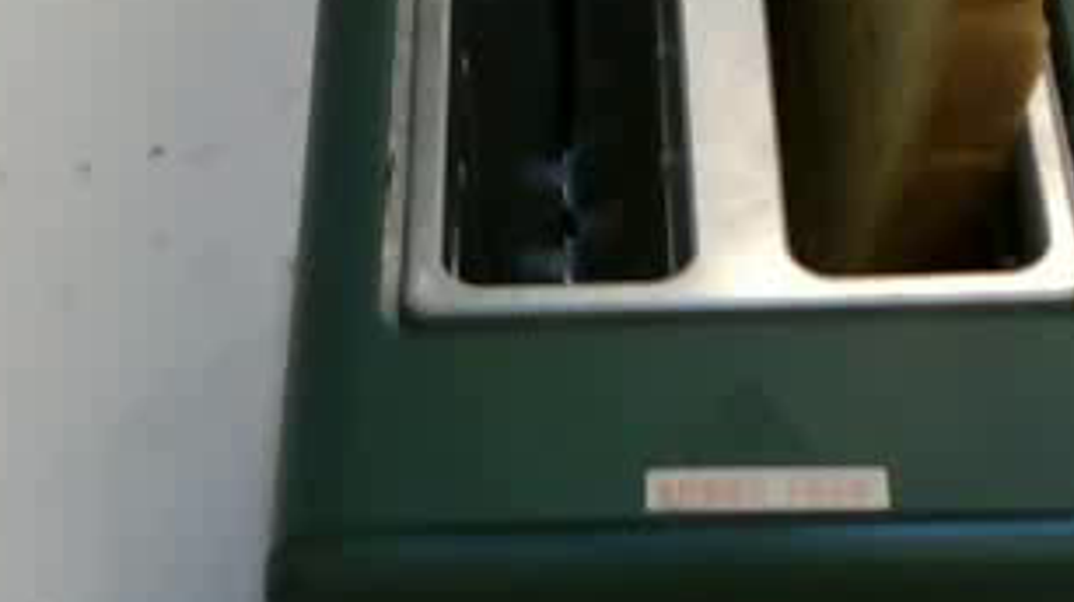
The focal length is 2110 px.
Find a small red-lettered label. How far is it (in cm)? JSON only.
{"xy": [676, 491], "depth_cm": 26.4}
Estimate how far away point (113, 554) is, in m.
0.455
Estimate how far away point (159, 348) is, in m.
0.490
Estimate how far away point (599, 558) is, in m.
0.261
